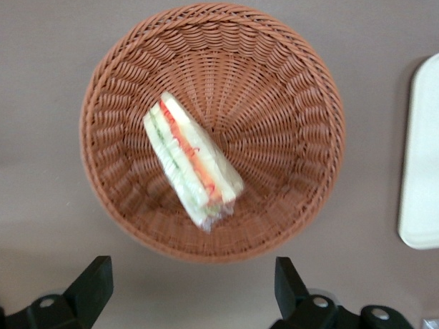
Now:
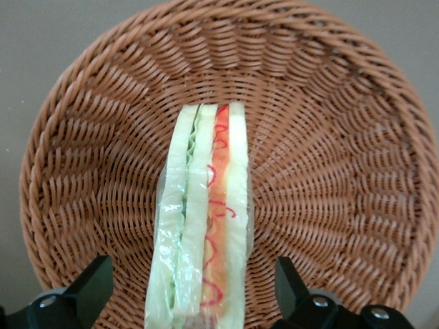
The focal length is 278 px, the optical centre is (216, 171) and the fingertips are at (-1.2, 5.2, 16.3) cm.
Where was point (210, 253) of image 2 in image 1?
[200, 174]
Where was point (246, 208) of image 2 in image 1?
[202, 141]
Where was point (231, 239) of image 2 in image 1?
[204, 161]
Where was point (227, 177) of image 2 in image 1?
[184, 134]
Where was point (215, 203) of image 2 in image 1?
[187, 151]
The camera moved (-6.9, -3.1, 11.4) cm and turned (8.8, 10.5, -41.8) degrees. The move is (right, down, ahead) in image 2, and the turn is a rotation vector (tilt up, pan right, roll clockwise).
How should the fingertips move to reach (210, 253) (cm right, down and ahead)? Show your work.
In image 1: (200, 174)
Lens distortion: small
With the camera's turn undone = (200, 174) rotated by (-8.8, -10.5, 41.8) degrees = (139, 184)
Shift in x = 139 - 210 = -71 px
Pixels from centre = 139 - 216 = -77 px
Depth = (focal length * move right - pixels from centre * move ahead) / shift = (278 * (-6.9) - (-77) * 11.4) / (-71) = (-1918.2 - (-877.8)) / (-71) = -1040.4 / (-71) = 14.7 cm
Right of the camera = (x - centre x) * depth / focal length = (210 - 216) * 14.7 / 278 = -0.3 cm
Down from the camera = (y - centre y) * depth / focal length = (253 - 171) * 14.7 / 278 = 4.3 cm
From the fingertips = (right, down, depth) - fingertips = (-0.3, 4.3, 14.7) - (-1.2, 5.2, 16.3) = (0.9, -0.9, -1.6) cm
Would closing now pinch that exact spot? maybe
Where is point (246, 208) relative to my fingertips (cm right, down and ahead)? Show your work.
In image 1: (202, 141)
Lens distortion: small
With the camera's turn undone = (202, 141) rotated by (-8.8, -10.5, 41.8) degrees = (164, 160)
Shift in x = 164 - 246 = -82 px
Pixels from centre = 164 - 216 = -52 px
Depth = (focal length * move right - pixels from centre * move ahead) / shift = (278 * (-6.9) - (-52) * 11.4) / (-82) = (-1918.2 - (-592.8)) / (-82) = -1325.4 / (-82) = 16.2 cm
Right of the camera = (x - centre x) * depth / focal length = (246 - 216) * 16.2 / 278 = 1.7 cm
Down from the camera = (y - centre y) * depth / focal length = (208 - 171) * 16.2 / 278 = 2.2 cm
From the fingertips = (right, down, depth) - fingertips = (1.7, 2.2, 16.2) - (-1.2, 5.2, 16.3) = (2.9, -3.0, -0.1) cm
Would closing now pinch that exact spot? no
